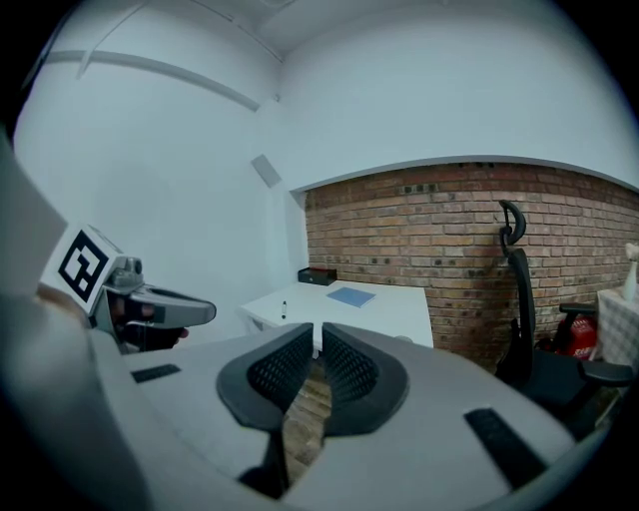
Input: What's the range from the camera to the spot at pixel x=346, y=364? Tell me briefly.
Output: The spot at pixel x=346, y=364 is at a depth of 7 centimetres.
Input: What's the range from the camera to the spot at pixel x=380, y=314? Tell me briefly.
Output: The spot at pixel x=380, y=314 is at a depth of 54 centimetres.
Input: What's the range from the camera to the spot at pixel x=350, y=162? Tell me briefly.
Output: The spot at pixel x=350, y=162 is at a depth of 76 centimetres.
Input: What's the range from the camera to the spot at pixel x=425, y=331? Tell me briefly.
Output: The spot at pixel x=425, y=331 is at a depth of 39 centimetres.
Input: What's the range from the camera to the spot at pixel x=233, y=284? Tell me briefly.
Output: The spot at pixel x=233, y=284 is at a depth of 81 centimetres.
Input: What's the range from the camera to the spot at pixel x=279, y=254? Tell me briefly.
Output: The spot at pixel x=279, y=254 is at a depth of 104 centimetres.
